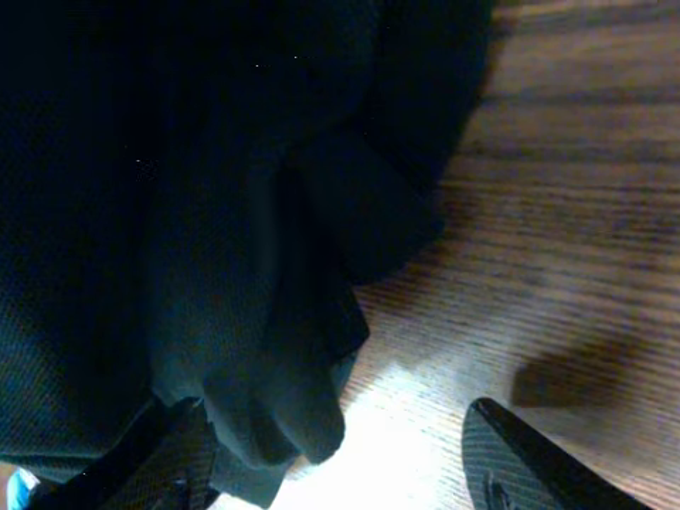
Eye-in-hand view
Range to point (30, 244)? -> 7.8 centimetres.
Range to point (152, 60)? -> 8.6 centimetres.
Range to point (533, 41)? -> 7.1 centimetres.
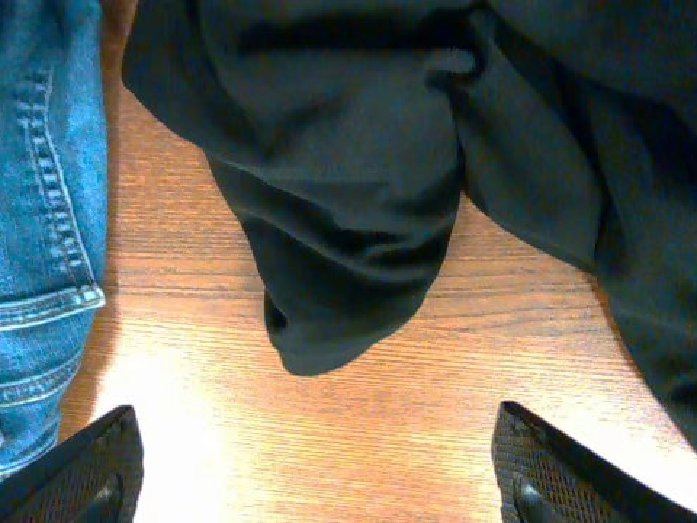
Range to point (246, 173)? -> 19.9 centimetres.
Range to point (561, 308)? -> 22.2 centimetres.
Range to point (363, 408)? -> 23.7 centimetres.
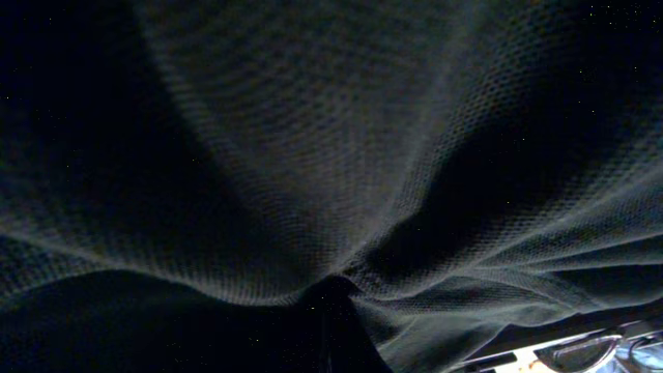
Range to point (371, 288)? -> 9.3 centimetres.
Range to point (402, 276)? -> 9.1 centimetres.
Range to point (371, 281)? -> 9.3 centimetres.
